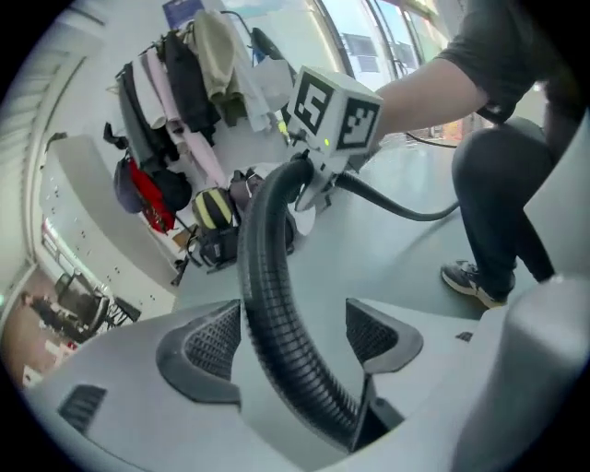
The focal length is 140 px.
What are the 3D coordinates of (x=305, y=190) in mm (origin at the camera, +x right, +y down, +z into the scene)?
(15, -66, 207)

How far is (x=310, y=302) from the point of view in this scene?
477 mm

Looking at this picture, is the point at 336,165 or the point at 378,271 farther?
the point at 378,271

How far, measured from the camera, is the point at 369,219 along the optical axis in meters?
0.695

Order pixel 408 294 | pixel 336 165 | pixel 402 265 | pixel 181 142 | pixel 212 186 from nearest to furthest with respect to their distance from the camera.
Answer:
pixel 336 165 → pixel 408 294 → pixel 402 265 → pixel 181 142 → pixel 212 186

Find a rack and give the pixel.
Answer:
[175, 111]

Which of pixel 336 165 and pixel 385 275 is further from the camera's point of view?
pixel 385 275

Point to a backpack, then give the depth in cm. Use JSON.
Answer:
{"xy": [217, 217], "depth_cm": 66.7}

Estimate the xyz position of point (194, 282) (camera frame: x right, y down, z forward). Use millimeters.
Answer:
(-663, 319, 767)

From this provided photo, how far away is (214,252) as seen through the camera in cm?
68.9

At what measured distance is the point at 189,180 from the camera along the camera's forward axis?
85.4 cm

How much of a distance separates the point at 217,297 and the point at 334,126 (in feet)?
2.631

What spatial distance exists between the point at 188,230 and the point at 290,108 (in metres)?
1.146

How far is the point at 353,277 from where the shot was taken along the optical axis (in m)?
0.494

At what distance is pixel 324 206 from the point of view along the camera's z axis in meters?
0.918

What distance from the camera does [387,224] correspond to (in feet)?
2.056

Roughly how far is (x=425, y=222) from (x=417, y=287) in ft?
1.212

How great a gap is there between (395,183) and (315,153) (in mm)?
1014

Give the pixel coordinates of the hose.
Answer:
[276,323]

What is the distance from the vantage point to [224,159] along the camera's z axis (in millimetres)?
933
